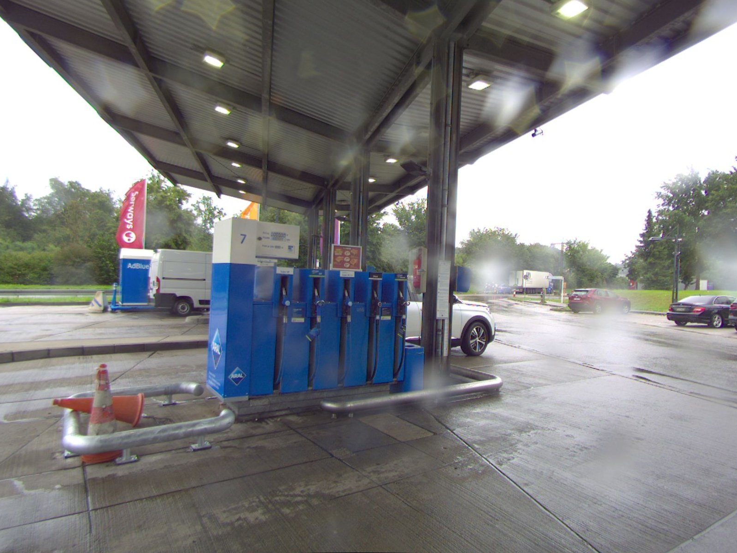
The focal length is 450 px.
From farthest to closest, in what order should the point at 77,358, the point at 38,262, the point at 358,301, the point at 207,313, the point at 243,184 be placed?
the point at 38,262 → the point at 243,184 → the point at 77,358 → the point at 358,301 → the point at 207,313

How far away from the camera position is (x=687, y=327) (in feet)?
58.2

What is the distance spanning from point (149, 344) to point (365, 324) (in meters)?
5.42

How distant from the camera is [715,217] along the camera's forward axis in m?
46.1

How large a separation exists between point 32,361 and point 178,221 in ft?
120

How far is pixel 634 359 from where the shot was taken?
896 centimetres

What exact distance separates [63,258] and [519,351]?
3971 cm

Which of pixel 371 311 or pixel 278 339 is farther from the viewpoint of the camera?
pixel 371 311

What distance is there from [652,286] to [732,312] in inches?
1145

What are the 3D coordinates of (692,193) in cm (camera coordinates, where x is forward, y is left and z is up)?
(4978, -3510, 859)

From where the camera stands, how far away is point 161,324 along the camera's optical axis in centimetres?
1339

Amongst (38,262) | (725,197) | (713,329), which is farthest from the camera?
(725,197)

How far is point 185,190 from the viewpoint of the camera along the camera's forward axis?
43.8m

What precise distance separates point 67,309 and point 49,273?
1015 inches

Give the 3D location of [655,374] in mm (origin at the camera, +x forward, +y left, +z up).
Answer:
(7453, -4673, -1541)

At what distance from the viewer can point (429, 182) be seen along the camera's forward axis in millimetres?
6397

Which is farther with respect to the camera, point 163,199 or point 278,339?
point 163,199

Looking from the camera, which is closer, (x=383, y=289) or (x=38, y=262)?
(x=383, y=289)

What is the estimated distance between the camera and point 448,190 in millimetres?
6560

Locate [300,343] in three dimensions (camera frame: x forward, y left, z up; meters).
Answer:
(5.01, 0.76, -0.71)

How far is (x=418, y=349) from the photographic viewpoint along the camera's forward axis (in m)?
5.97

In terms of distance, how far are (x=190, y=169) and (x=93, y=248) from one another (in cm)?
2415

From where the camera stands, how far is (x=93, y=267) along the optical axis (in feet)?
126
